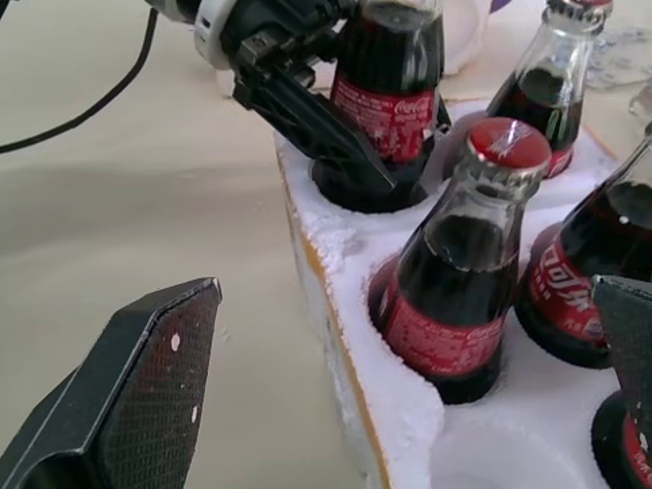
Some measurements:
Answer this for the image: point (493, 160) closer to the camera than point (385, 142)?
(A) No
(B) Yes
B
How far back from the lens is point (193, 8)?
(A) 25cm
(B) 36cm
A
So how far away from us is point (263, 84) in this picture?
(A) 14cm
(B) 5cm
(C) 9cm
(D) 24cm
D
From where this photo was taken, how far away is point (533, 188)?
(A) 17cm
(B) 73cm
(C) 35cm
A
What is the depth value of point (532, 174)?
(A) 27cm
(B) 43cm
(C) 16cm
C
Along the viewing direction, how far away is point (409, 334)?
(A) 21cm
(B) 11cm
A
